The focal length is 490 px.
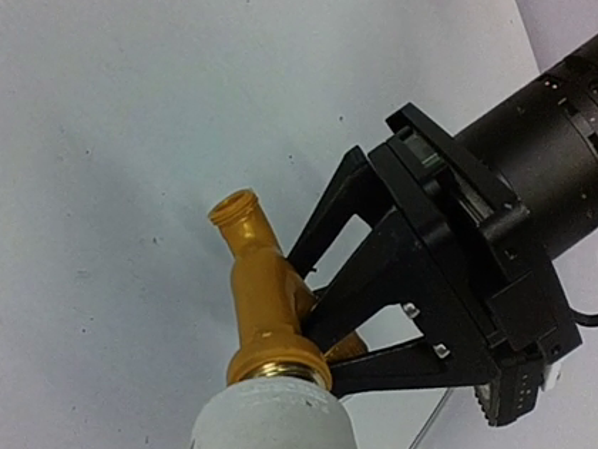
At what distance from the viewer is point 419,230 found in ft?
0.416

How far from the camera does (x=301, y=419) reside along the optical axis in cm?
8.9

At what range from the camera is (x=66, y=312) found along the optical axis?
26.4 cm

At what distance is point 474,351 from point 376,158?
0.243 ft

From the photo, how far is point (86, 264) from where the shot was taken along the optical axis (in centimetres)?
26.8

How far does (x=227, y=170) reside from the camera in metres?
0.320

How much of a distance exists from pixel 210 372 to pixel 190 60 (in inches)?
8.42

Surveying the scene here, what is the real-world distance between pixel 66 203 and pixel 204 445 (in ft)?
0.684

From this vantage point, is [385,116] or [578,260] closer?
[385,116]

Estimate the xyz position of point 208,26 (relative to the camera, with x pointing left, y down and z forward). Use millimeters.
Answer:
(56, -126, 292)

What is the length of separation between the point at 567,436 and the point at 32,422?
0.559 m

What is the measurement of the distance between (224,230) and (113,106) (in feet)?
0.424

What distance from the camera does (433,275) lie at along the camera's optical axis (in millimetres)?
129

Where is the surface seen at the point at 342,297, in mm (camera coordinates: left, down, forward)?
(-13, 21, 143)

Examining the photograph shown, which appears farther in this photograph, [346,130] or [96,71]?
[346,130]

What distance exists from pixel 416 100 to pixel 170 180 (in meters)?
0.249

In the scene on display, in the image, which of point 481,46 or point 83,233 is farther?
point 481,46

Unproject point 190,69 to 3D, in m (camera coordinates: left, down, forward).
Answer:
(0.067, -0.097, 0.290)

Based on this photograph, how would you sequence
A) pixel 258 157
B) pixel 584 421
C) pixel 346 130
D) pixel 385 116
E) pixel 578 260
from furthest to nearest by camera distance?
pixel 578 260, pixel 584 421, pixel 385 116, pixel 346 130, pixel 258 157

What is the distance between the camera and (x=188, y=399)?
0.329 meters

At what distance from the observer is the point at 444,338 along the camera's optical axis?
0.142 meters

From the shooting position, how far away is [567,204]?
0.141 m

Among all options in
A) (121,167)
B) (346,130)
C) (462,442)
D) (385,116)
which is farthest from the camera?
(462,442)
